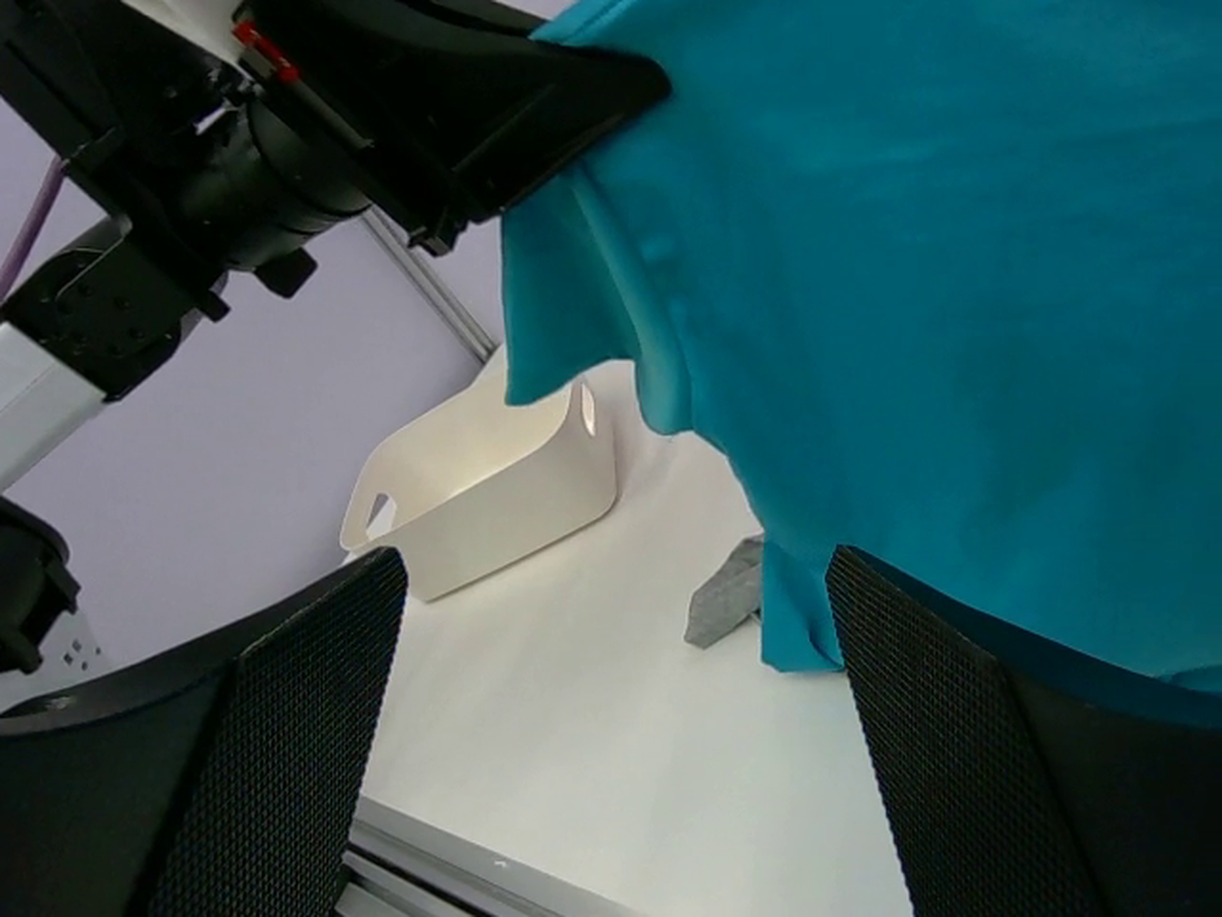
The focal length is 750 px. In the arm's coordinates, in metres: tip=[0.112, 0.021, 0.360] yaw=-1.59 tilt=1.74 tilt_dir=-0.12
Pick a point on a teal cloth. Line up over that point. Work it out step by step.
Teal cloth: at (902, 256)
Spot straight below the gripper: below the picture
Error right in the picture ≈ 0.088 m
Error up in the picture ≈ 0.146 m
Picture right, in the arm's axes = (cos(yaw), sin(yaw)) = (cos(-1.59), sin(-1.59)) = (-0.019, -1.000)
Picture up, in the arm's axes = (-sin(yaw), cos(yaw)) = (1.000, -0.019)
Move = error right * picture right + error up * picture up = 0.088 * (-0.019, -1.000) + 0.146 * (1.000, -0.019) = (0.144, -0.091) m
New position = tip + move = (0.112, 0.021) + (0.144, -0.091) = (0.256, -0.070) m
Length of the move = sqrt(0.144^2 + (-0.091)^2) = 0.170 m
Lined up already (within 0.02 m)? 0.170 >= 0.02, so no
